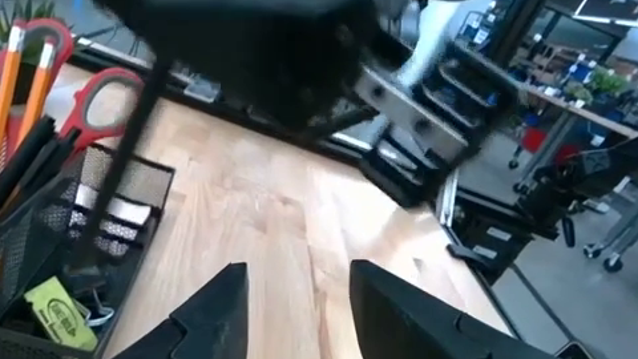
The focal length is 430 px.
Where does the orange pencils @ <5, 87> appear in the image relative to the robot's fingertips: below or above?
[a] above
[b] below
[a]
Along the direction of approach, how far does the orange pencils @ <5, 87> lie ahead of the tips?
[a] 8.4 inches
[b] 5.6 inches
[b]
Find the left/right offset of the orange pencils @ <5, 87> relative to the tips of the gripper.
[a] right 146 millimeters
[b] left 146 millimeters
[b]
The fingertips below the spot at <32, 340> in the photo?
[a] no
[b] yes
[a]
